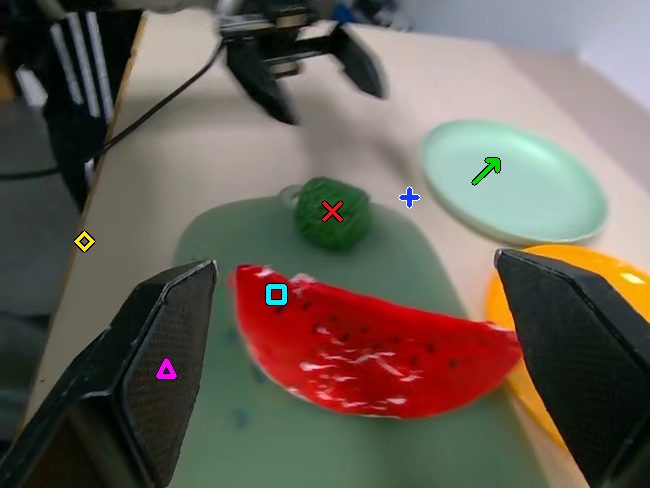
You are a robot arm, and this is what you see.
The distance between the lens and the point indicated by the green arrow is 448 mm.
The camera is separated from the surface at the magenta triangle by 68 mm.
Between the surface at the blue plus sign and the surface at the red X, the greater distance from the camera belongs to the surface at the blue plus sign.
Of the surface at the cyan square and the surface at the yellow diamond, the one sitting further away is the surface at the yellow diamond.
